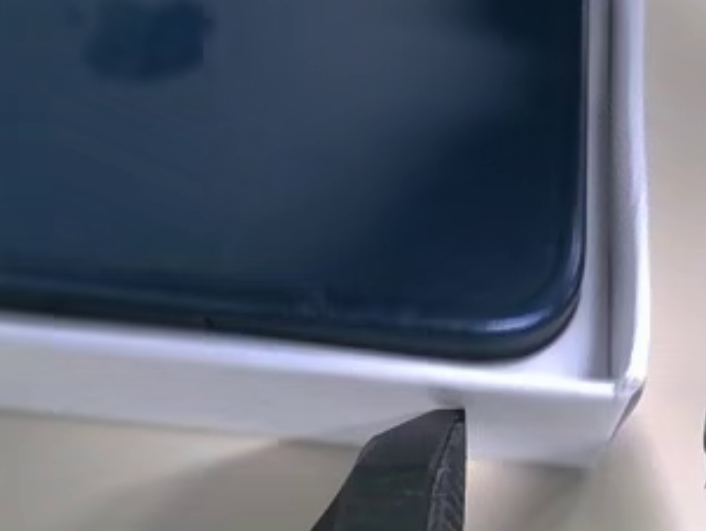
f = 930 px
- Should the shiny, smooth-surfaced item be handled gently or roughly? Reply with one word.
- Gently
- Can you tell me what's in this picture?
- A close-up shows a glossy dark blue, round-cornered device sitting in an open white box on a pale surface, with a black gripper tip near the box's edge.
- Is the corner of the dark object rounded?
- Yes, its corner is rounded.
- Which is the more faraway one, pixel <580, 3> or the white box at <176, 380>?
- The farther one is pixel <580, 3>.
- Checking: how far is pixel <559, 47> from my camera right now?
- Its depth is about 12.6 centimetres.
